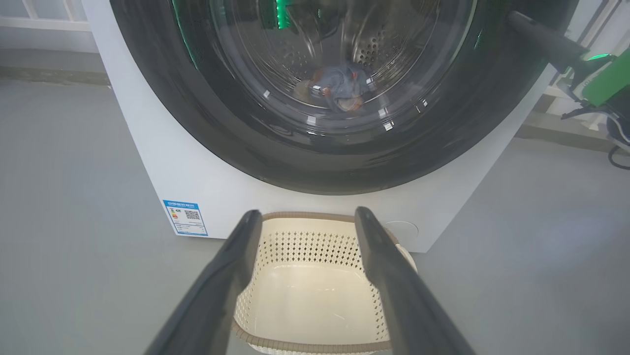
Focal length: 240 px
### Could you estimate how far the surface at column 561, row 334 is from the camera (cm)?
The camera is 45.1 cm from the surface at column 561, row 334.

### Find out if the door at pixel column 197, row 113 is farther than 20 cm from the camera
Yes

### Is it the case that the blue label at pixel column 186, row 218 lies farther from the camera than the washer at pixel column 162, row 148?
Yes

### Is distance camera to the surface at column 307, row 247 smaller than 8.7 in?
No

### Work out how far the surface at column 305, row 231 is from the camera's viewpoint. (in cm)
I'd say 47.5 cm.

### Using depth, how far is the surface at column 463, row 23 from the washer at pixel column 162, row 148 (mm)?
They're about 429 mm apart.

